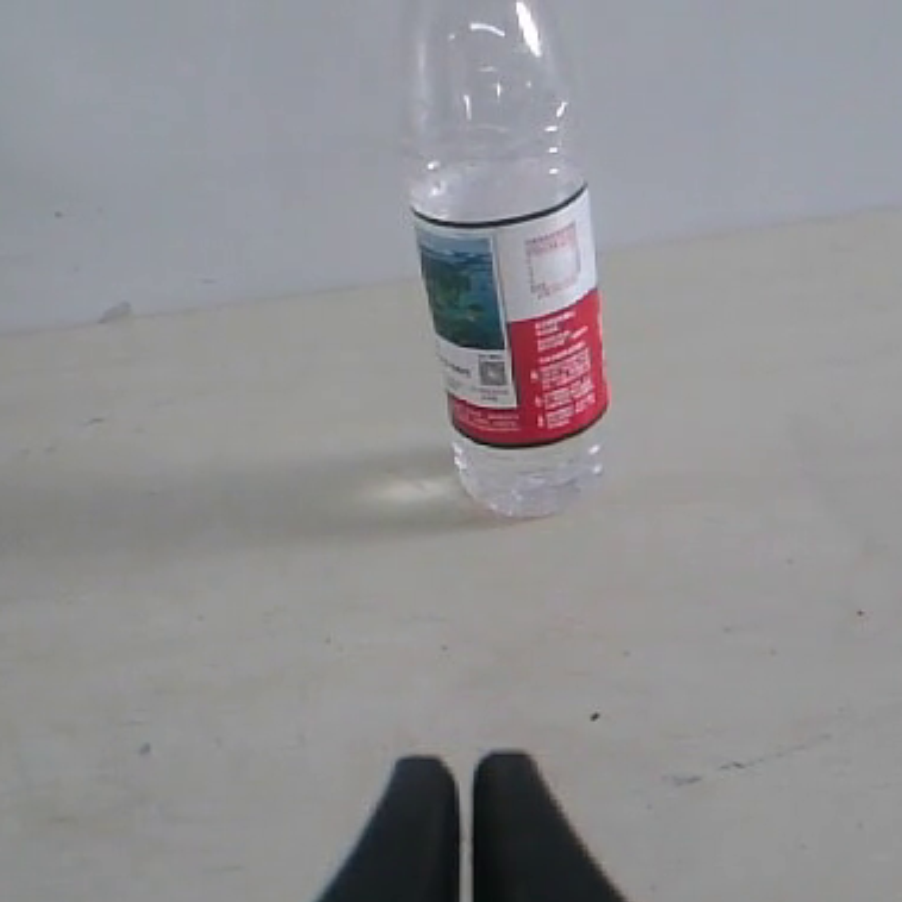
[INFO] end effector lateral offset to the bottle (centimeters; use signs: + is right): 1.4
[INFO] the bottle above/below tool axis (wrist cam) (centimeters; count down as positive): -4.2
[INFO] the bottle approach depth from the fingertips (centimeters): 30.7
